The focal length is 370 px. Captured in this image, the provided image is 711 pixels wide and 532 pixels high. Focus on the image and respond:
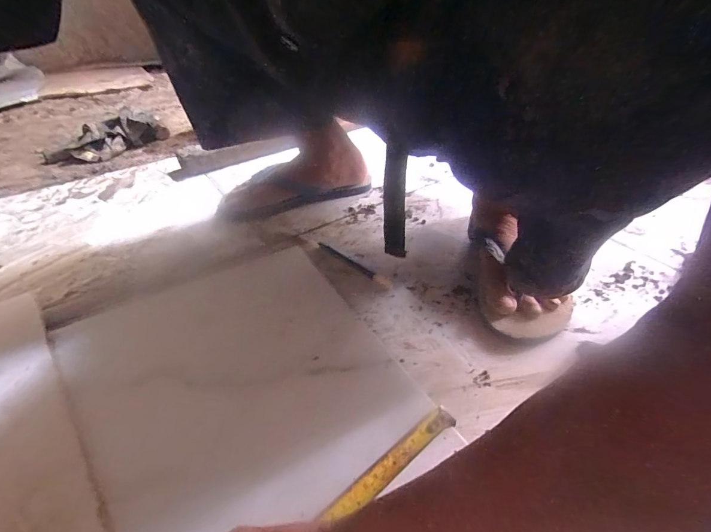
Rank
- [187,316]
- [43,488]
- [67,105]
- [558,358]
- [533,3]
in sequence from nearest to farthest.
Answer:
[43,488], [533,3], [558,358], [187,316], [67,105]

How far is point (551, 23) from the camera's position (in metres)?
0.29

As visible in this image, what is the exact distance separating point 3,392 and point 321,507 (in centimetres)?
30.3

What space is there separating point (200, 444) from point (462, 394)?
22.6cm

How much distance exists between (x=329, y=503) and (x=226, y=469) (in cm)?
8.3

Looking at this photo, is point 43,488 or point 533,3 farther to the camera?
point 533,3

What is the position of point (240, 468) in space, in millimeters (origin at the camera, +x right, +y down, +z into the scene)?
(-87, 154, 281)

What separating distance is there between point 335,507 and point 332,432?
0.178 feet

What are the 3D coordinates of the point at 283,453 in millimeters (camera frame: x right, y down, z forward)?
(-56, 147, 289)

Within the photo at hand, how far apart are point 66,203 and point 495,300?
0.69 metres

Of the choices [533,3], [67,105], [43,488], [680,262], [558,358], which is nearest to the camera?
[43,488]

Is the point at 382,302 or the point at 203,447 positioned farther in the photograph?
the point at 382,302

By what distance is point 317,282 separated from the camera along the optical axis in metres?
0.45

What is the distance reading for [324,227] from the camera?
21.81 inches

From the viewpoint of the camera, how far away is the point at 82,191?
65.6 cm

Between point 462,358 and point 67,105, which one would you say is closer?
point 462,358

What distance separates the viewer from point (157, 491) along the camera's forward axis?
10.58 inches

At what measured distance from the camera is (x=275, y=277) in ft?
1.54

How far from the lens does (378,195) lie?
615mm

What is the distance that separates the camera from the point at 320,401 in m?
0.32

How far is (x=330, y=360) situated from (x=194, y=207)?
0.47m

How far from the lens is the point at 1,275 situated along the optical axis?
49.0 cm

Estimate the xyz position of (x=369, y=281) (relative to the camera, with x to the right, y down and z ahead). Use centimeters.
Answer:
(1.8, 1.9, 45.6)
